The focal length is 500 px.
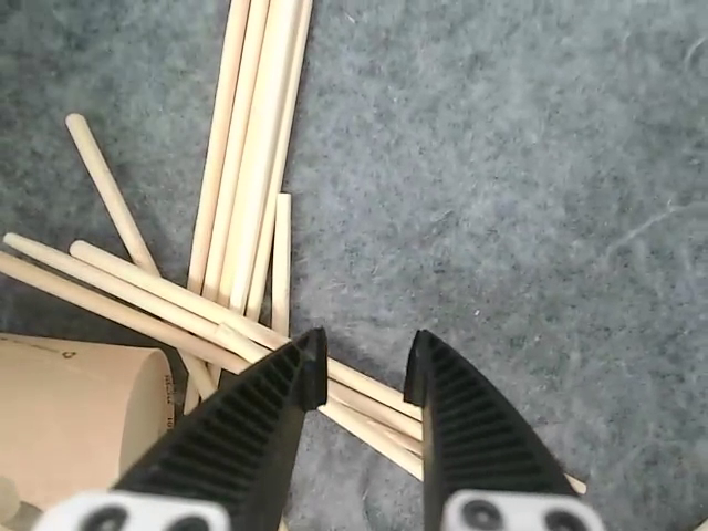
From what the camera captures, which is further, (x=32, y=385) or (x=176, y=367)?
(x=176, y=367)

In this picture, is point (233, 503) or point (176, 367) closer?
point (233, 503)

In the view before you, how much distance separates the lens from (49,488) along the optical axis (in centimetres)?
11.8

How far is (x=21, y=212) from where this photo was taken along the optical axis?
17.0cm

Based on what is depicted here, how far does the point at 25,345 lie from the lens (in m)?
0.135

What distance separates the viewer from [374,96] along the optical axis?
0.166 metres

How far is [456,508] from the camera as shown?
75mm

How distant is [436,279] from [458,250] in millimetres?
13

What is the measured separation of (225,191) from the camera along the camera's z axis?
0.165 meters

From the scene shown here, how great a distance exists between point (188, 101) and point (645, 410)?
194mm

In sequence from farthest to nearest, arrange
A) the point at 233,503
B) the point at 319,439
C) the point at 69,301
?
the point at 319,439, the point at 69,301, the point at 233,503

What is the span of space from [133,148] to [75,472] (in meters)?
0.101

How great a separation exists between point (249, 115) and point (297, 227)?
0.039 m

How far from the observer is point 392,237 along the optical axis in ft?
0.567

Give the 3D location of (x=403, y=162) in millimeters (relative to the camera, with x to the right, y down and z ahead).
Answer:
(13, -35, 170)

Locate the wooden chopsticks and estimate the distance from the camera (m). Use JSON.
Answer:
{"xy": [249, 166], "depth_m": 0.163}

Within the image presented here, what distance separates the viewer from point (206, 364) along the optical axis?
0.577 ft

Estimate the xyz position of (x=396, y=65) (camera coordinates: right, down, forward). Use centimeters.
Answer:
(1.0, -6.6, 16.5)
